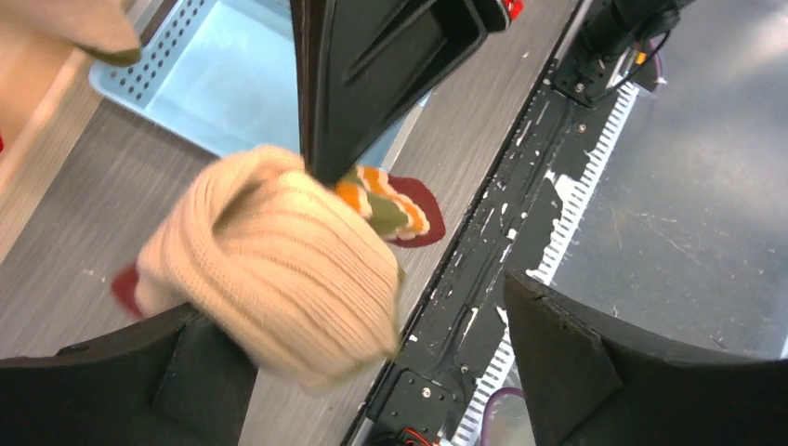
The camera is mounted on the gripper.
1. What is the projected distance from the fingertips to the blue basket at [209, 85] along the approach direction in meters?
0.348 m or so.
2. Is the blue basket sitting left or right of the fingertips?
My answer: left.
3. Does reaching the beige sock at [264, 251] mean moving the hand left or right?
Confirmed: left.
